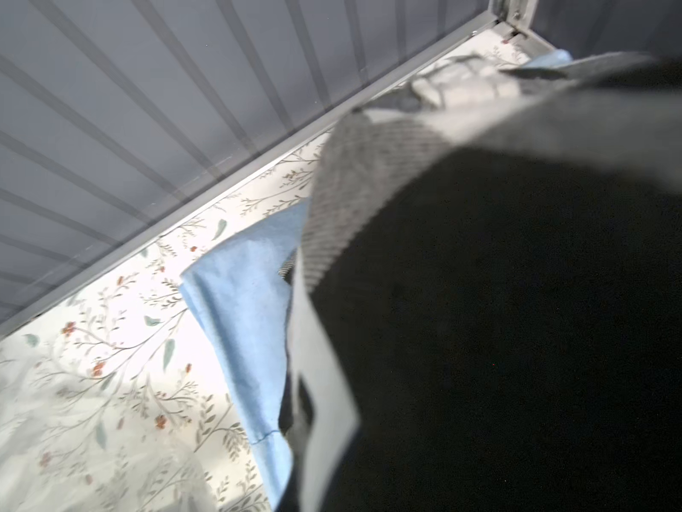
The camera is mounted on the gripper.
Q1. Distance of pixel (574, 18) from camera < 6 inches?
A1. nope

Q2. Distance of pixel (153, 30) from camera < 20 inches?
A2. yep

Q3. Distance of pixel (152, 250) from camera < 30 inches?
A3. yep

Q4. Distance of pixel (277, 18) from camera < 20 inches?
A4. yep

Q5. Distance of pixel (221, 261) from camera < 7.5 inches?
A5. yep

Q6. Distance of pixel (650, 49) from camera < 4.4 inches?
A6. nope

Q7. Let me know the depth of pixel (164, 53).
A7. roughly 10.0 inches

